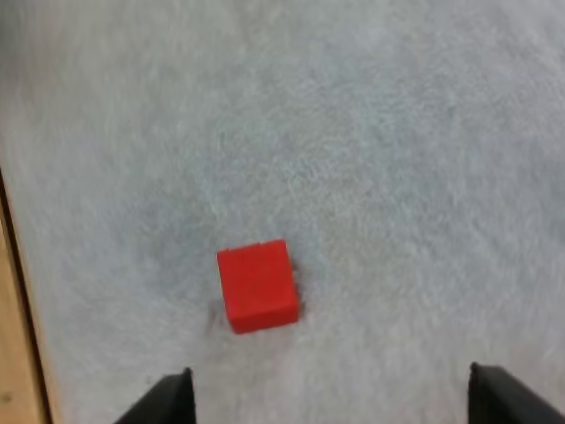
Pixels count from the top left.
- Find the true width of the red cube. [centimetres] No need to be exact. Don't use digits.
- four centimetres
- How far from the camera would you say the red cube is? [centimetres] No need to be exact. Don't use digits.
- thirty-three centimetres
